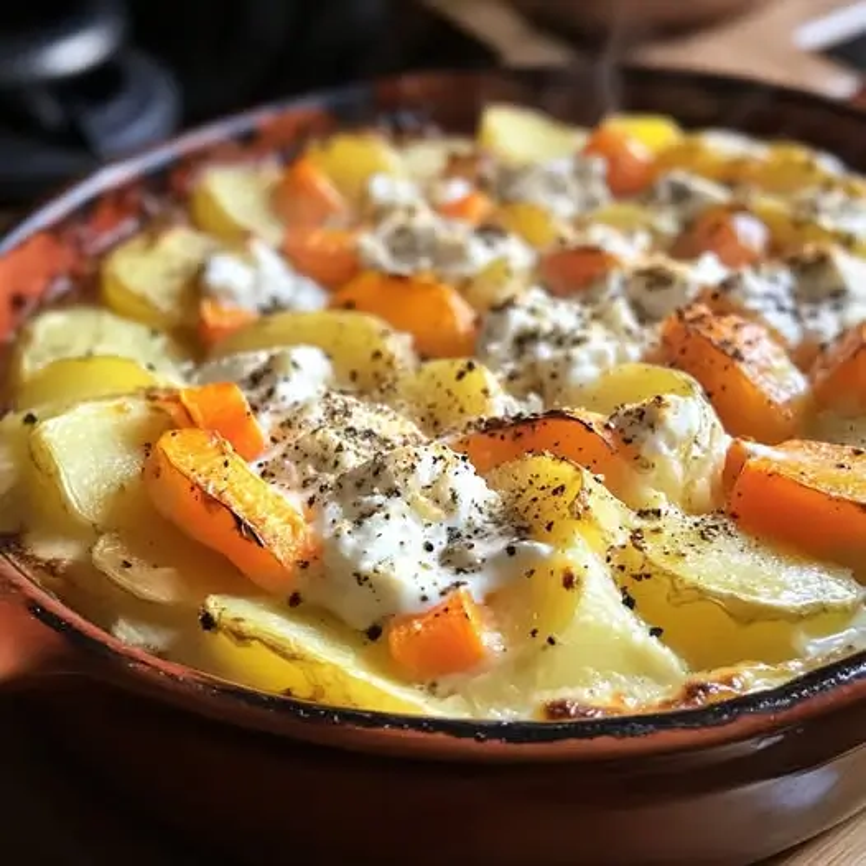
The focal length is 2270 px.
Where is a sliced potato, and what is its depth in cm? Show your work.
Position in the image: (313, 659)
Opposite edges: (204, 609), (458, 712)
Span in the image = sqrt((458 - 204)^2 + (712 - 609)^2) = 274 px
Physical span: about 5.9 cm
Distance = focal length * physical span / span in the image = 2270 * 5.9 / 274 = 48.9 cm
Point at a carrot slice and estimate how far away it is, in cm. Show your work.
Position in the image: (228, 507)
Opposite edges: (155, 445), (302, 567)
Span in the image = sqrt((302 - 155)^2 + (567 - 445)^2) = 191 px
Physical span: about 4.3 cm
Distance = focal length * physical span / span in the image = 2270 * 4.3 / 191 = 51.1 cm
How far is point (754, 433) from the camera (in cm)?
56.9
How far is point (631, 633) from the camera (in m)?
0.490
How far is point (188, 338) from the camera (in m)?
0.645
